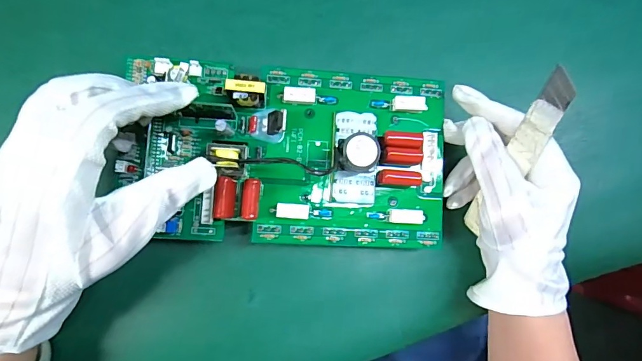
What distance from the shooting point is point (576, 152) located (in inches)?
13.46

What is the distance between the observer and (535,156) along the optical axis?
0.260m

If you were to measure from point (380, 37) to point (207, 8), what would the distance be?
0.465 feet

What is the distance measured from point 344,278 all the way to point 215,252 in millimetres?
100

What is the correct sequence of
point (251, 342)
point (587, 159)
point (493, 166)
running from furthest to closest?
point (587, 159) → point (251, 342) → point (493, 166)

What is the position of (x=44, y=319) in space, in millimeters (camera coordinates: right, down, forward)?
(-147, 74, 213)

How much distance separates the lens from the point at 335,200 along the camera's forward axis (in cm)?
28.2

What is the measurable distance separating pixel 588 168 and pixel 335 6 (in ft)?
0.835

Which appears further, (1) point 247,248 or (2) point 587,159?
(2) point 587,159

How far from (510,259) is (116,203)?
0.245 metres

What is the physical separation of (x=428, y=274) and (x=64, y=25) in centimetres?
34.1

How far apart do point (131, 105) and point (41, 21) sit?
0.168 metres

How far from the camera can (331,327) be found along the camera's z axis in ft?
0.995

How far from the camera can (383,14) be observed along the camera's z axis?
1.092 feet

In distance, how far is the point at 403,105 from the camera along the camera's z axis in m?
0.288

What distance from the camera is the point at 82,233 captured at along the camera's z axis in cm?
20.1

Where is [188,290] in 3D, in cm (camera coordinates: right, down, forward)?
(-9.8, 8.1, 29.7)

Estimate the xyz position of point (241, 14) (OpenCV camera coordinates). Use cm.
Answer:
(-6.4, -13.4, 32.2)

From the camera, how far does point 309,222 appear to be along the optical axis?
28.3 cm

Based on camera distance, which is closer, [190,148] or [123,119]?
[123,119]

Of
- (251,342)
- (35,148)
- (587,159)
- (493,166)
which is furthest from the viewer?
(587,159)

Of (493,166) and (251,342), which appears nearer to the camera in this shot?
(493,166)

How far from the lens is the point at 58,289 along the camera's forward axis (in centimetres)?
20.7
